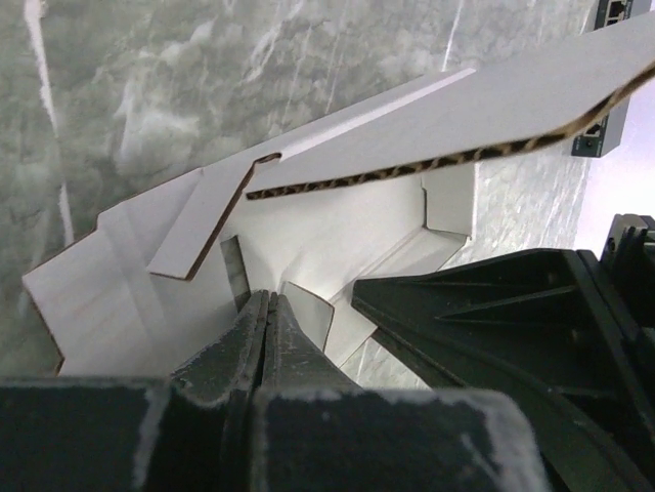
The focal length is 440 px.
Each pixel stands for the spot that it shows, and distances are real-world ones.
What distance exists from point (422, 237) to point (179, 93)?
143 millimetres

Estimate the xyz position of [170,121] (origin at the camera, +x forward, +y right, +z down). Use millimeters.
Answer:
(113, -41, -33)

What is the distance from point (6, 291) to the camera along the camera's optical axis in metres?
0.091

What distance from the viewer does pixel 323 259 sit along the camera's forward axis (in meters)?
0.175

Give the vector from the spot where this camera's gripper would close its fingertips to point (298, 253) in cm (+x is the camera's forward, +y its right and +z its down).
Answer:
(1.4, 0.8, -1.6)

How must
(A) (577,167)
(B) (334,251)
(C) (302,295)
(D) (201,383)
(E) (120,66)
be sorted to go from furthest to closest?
1. (A) (577,167)
2. (B) (334,251)
3. (C) (302,295)
4. (E) (120,66)
5. (D) (201,383)

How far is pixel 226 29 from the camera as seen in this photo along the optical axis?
0.120 m

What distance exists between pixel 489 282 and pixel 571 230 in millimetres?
453

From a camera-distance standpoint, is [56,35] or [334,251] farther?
[334,251]

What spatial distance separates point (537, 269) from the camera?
16.7cm

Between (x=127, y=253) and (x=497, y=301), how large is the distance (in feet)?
0.397

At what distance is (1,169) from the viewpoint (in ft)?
0.280

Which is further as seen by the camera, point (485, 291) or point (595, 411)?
point (485, 291)

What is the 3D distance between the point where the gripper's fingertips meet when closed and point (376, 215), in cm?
7.0

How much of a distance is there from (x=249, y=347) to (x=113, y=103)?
0.215 feet

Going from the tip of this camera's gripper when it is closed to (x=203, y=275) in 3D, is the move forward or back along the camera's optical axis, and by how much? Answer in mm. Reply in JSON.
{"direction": "back", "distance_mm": 19}

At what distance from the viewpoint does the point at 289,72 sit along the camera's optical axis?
142 millimetres

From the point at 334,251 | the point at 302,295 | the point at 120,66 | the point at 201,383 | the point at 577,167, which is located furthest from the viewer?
the point at 577,167

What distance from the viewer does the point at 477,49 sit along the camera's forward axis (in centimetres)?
24.6

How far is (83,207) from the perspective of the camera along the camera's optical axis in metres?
0.100

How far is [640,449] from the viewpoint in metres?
0.106

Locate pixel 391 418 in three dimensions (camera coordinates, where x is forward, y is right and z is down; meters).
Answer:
(0.033, 0.005, 0.013)

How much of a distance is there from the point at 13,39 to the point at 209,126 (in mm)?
50

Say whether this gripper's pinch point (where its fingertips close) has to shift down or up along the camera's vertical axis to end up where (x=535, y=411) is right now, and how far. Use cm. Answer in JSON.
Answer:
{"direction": "down", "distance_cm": 2.6}

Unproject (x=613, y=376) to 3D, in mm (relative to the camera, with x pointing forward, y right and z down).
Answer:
(121, 74, 34)

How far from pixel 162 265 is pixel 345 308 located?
0.290ft

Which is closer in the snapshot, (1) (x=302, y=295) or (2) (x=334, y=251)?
(1) (x=302, y=295)
